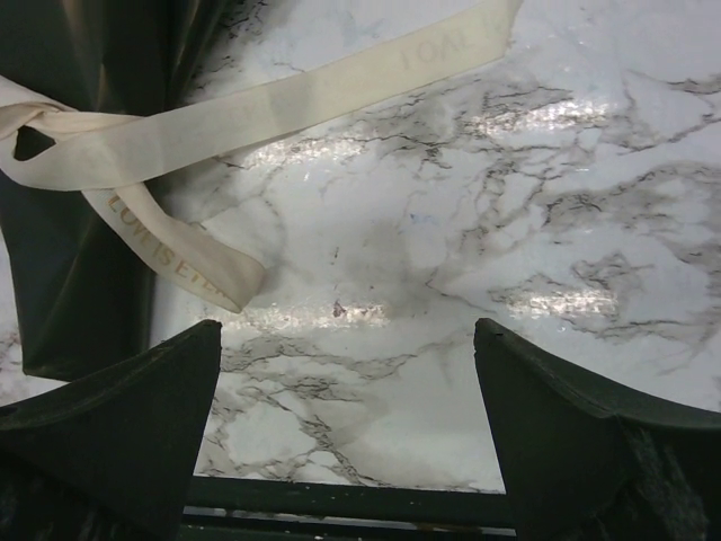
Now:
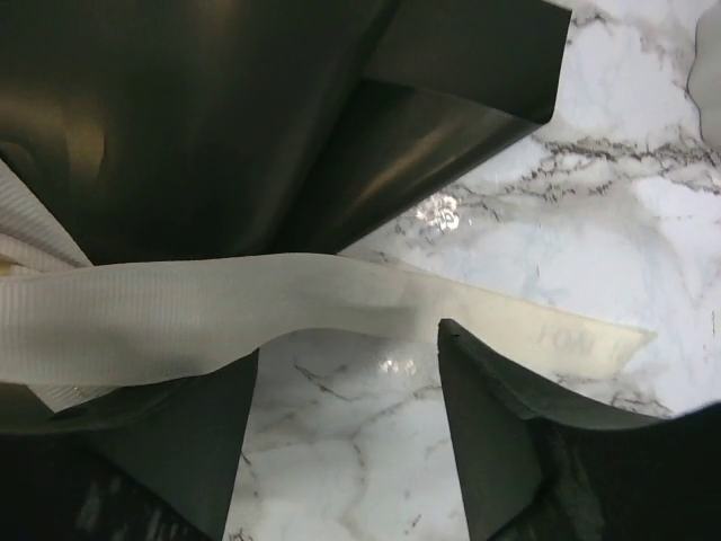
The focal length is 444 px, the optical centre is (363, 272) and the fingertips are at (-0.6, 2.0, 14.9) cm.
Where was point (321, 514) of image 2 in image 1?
[263, 257]
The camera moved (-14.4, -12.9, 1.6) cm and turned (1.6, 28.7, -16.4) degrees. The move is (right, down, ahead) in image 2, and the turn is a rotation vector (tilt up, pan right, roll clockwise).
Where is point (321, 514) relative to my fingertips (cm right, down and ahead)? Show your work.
Same point in image 1: (263, 257)
Lens distortion: small
Without the rotation = (263, 257) rotated by (-1.6, -28.7, 16.4) degrees = (-14, 193)
Parallax in x = -14 - 321 = -335 px
Pixels from centre = -14 - 363 = -377 px
Depth = (focal length × move right - pixels from centre × move ahead) / parallax = (444 × (-14.4) - (-377) × 1.6) / (-335) = (-6393.6 - (-603.2)) / (-335) = -5790.4 / (-335) = 17.3 cm
Right of the camera = (x - centre x) × depth / focal length = (321 - 363) × 17.3 / 444 = -1.6 cm
Down from the camera = (y - centre y) × depth / focal length = (514 - 272) × 17.3 / 444 = 9.4 cm
From the fingertips = (right, down, depth) - fingertips = (-1.6, 9.4, 17.3) - (-0.6, 2.0, 14.9) = (-1.0, 7.4, 2.4) cm
Would closing now pinch that exact spot? no
